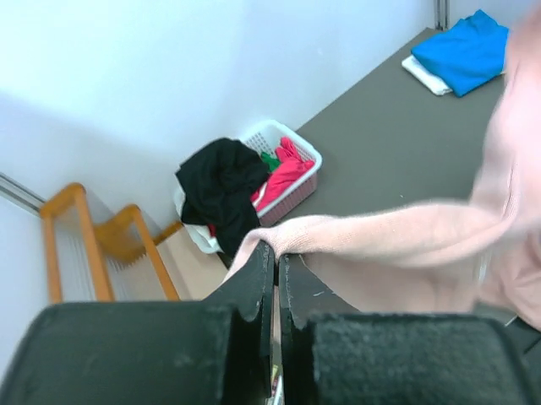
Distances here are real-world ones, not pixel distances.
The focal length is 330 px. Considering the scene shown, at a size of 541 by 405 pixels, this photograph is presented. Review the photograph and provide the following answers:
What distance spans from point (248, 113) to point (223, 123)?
76 mm

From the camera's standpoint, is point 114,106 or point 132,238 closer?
point 114,106

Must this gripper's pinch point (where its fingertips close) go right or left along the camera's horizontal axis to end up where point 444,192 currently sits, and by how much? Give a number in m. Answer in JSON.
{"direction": "right", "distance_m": 0.359}

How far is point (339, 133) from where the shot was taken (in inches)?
36.11

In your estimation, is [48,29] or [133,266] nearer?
[48,29]

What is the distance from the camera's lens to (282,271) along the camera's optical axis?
103 millimetres

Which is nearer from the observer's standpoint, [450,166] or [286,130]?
[450,166]

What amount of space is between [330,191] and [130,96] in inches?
19.88

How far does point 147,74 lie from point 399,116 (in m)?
0.625

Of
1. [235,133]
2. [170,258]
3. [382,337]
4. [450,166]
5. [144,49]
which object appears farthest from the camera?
[235,133]

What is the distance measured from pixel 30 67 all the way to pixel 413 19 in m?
1.009

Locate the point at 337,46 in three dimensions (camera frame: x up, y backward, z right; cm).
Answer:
(43.6, -91.4, 17.5)

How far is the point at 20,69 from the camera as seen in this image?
0.592 m

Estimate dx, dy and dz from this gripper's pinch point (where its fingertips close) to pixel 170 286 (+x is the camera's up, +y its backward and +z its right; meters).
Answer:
(-0.143, -0.491, -0.204)

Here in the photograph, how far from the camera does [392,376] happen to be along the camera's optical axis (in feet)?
0.097

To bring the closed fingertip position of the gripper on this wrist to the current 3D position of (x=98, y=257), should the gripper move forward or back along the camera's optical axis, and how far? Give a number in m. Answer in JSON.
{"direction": "forward", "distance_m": 0.414}

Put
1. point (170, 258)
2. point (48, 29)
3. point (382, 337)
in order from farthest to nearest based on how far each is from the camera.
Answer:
1. point (170, 258)
2. point (48, 29)
3. point (382, 337)

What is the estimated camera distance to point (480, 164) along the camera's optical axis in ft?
2.292

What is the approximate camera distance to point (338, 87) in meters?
0.994

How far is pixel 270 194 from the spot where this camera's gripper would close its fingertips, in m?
0.583

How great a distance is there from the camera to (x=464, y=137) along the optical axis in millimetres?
753

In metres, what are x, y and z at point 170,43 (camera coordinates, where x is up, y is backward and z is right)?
(0.339, -0.695, -0.222)

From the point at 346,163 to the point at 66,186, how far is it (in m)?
0.664

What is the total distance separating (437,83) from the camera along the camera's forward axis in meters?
0.849

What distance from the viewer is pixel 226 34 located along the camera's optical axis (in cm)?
74.5

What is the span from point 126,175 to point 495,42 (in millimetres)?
962

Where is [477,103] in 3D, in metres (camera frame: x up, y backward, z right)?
(0.242, -0.791, 0.490)
